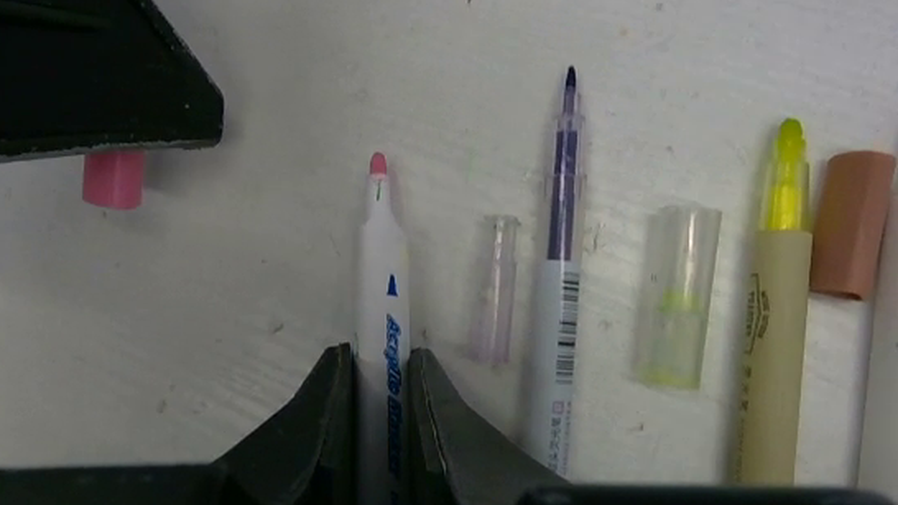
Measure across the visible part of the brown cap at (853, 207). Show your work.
Real size ≈ 3.1 cm
Endpoints: (836, 297), (864, 151)
Size in pixels = √((864 - 836)² + (297 - 151)²) = 149 px
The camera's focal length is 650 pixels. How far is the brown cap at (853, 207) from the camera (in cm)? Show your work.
Depth = focal length × real size / size in pixels = 650 × 3.1 / 149 = 13.5 cm
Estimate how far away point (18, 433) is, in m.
0.168
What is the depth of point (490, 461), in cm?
8.6
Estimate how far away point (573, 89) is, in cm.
14.9
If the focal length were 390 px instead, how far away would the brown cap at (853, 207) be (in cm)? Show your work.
Depth = focal length × real size / size in pixels = 390 × 3.1 / 149 = 8.1 cm
